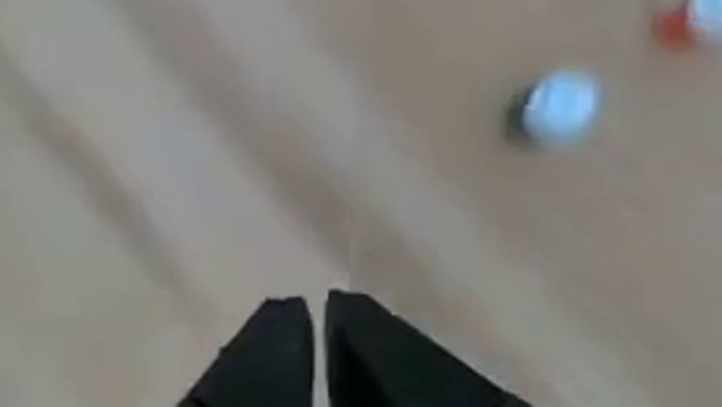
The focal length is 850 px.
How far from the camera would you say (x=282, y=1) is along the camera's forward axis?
11.27 inches

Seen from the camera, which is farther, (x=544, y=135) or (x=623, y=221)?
(x=623, y=221)

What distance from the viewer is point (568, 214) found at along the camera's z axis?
29.2 cm

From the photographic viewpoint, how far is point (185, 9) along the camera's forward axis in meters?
0.283

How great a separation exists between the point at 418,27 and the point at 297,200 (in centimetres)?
7.1

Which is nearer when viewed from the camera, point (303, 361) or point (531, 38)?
point (303, 361)

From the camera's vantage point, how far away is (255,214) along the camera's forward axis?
284 mm

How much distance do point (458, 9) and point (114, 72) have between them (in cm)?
11.8

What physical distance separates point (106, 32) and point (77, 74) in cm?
1.8

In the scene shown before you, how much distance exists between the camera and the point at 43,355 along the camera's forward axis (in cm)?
27.7

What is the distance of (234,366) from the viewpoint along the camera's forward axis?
0.082 metres

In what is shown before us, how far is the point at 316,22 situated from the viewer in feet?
0.941

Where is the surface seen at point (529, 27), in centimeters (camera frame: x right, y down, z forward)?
(5.4, -5.9, 29.2)

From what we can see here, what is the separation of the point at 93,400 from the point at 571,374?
0.515ft

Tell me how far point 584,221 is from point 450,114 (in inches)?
2.19

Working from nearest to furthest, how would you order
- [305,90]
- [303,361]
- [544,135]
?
1. [303,361]
2. [544,135]
3. [305,90]

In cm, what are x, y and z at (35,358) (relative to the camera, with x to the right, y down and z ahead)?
(-11.0, 5.3, 27.6)

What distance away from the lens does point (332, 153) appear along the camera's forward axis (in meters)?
0.286

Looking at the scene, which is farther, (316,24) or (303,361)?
(316,24)

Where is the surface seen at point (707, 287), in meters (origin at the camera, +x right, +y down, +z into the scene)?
(0.109, 0.027, 0.294)

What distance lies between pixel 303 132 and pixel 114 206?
0.069 metres

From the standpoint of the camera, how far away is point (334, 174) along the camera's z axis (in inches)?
11.26

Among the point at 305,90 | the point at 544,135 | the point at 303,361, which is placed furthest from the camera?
the point at 305,90
